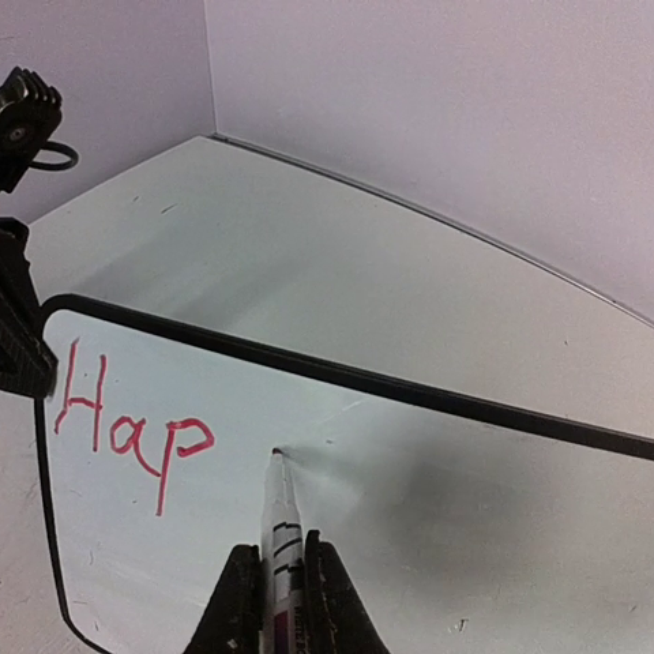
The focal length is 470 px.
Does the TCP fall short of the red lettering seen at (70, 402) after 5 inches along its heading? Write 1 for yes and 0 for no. 0
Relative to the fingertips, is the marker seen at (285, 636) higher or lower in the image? Lower
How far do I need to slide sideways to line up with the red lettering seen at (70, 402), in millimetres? Left by 87 millimetres
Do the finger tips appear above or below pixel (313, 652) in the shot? Above
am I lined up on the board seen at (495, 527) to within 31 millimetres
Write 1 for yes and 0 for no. 0
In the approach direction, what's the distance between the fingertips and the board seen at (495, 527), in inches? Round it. 1 inch
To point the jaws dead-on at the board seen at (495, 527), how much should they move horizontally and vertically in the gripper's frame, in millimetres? Right by 65 millimetres, down by 24 millimetres
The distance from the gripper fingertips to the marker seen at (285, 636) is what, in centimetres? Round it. 3 centimetres
